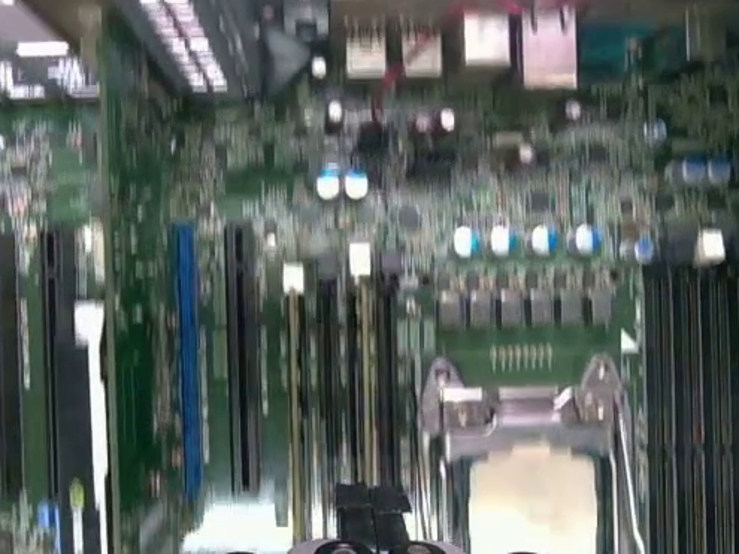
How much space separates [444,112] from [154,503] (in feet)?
0.485

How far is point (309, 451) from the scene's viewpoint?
0.200 m

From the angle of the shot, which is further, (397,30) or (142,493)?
(397,30)

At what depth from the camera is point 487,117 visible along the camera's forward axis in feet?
0.682

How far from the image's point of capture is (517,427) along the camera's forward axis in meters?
0.202

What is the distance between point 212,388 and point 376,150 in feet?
0.325

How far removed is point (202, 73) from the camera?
175 mm

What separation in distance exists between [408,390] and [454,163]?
0.080 metres

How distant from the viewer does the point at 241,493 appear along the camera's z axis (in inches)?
7.81

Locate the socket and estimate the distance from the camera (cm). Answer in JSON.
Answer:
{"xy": [529, 441], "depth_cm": 20.2}

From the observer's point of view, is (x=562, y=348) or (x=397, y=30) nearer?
(x=397, y=30)

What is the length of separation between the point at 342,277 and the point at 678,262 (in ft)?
0.355

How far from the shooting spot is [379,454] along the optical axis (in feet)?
0.662

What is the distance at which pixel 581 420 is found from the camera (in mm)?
205

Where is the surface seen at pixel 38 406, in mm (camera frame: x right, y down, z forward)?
(-113, 44, 193)

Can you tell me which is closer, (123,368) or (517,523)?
(123,368)

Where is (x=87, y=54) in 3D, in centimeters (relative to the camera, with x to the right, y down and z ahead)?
(-6.5, -5.2, 13.3)

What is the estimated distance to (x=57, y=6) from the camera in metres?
0.126
